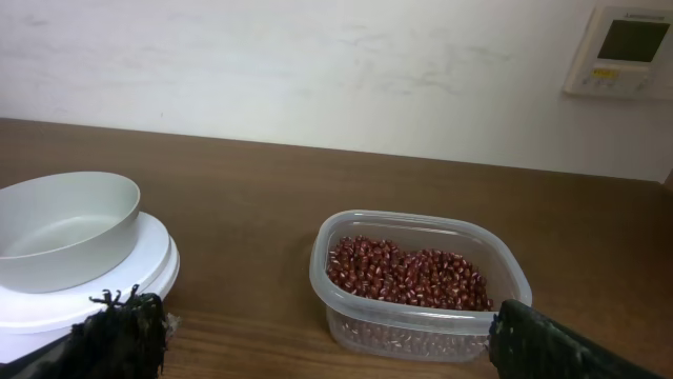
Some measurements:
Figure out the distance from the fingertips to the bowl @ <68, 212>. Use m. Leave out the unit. 0.329
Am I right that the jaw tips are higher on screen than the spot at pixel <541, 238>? no
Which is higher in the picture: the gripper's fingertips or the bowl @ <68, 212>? the bowl @ <68, 212>
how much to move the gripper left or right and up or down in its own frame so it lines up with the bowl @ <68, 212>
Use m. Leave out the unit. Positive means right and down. [-0.247, 0.078]
